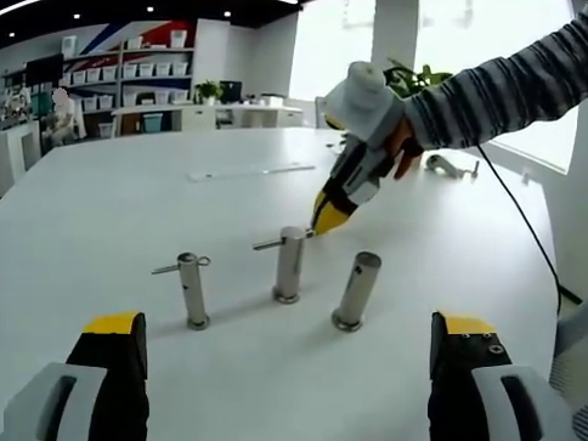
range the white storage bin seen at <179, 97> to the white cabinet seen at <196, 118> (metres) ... 2.11
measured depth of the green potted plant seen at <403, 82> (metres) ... 0.75
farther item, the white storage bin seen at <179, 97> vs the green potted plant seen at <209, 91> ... white storage bin
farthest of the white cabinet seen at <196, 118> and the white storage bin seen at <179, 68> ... white storage bin
